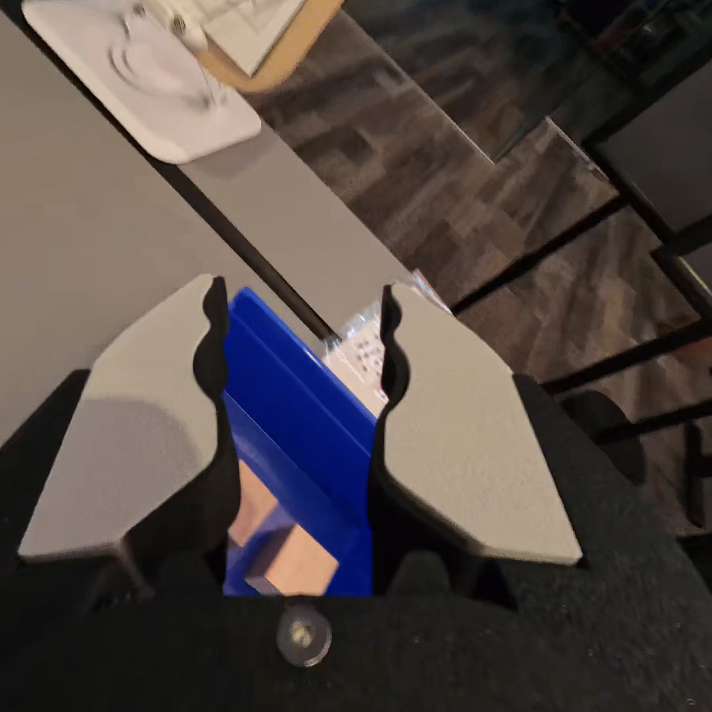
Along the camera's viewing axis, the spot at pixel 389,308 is 0.12 meters out.
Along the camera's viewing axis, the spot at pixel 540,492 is 0.07 meters out.
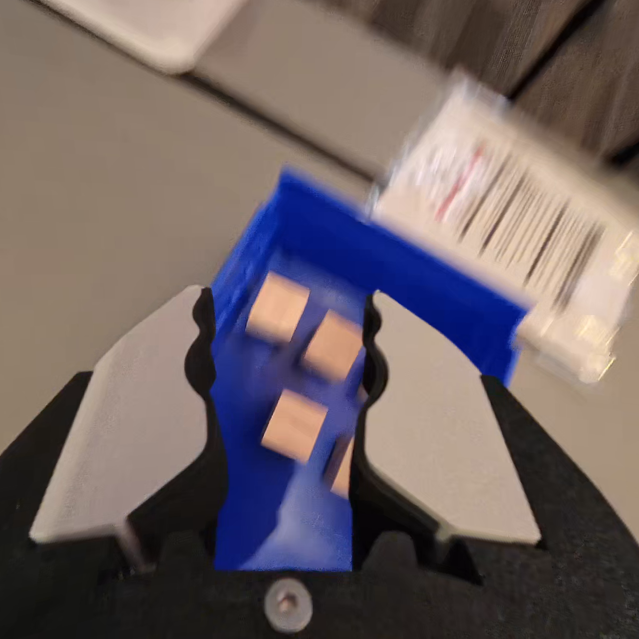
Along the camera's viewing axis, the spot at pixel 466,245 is 0.44 meters out.
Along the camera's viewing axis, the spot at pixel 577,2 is 1.73 meters out.
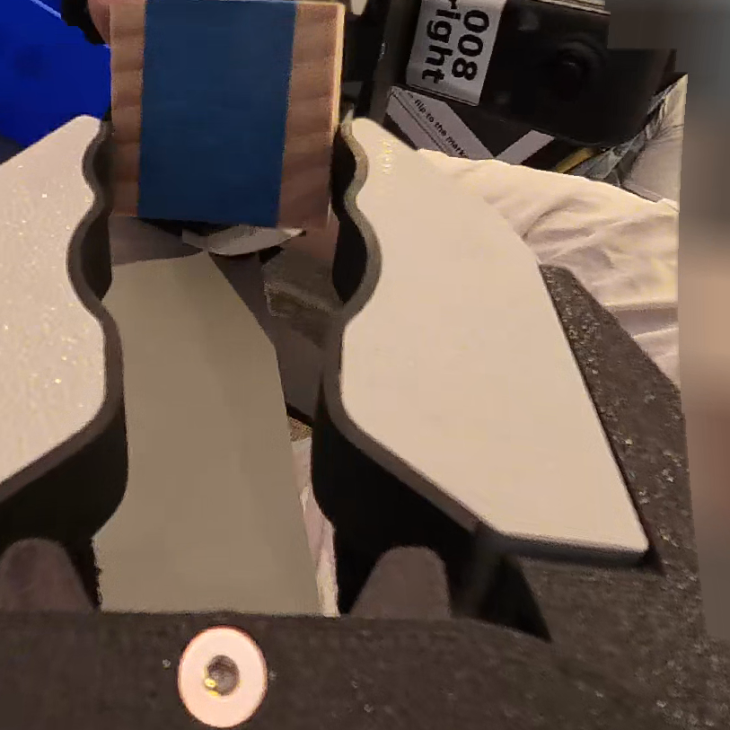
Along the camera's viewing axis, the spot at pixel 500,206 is 0.47 meters out.
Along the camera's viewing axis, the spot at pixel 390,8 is 0.20 meters out.
